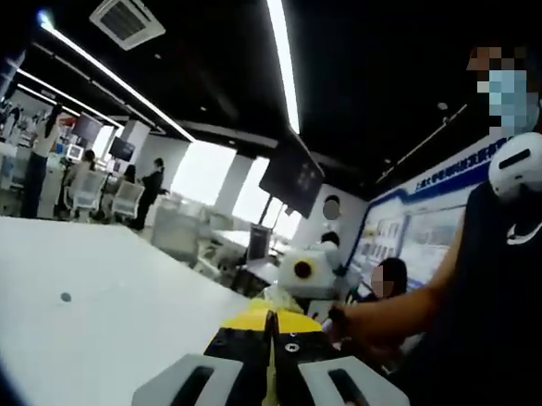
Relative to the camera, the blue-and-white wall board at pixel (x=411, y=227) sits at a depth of 201.6 cm.
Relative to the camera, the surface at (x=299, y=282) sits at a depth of 22.0 cm.
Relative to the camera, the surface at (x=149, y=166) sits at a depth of 550.3 cm.
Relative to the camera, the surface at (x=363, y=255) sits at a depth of 335.1 cm.
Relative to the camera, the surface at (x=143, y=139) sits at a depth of 522.7 cm.
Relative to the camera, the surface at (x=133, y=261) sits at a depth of 68.7 cm.
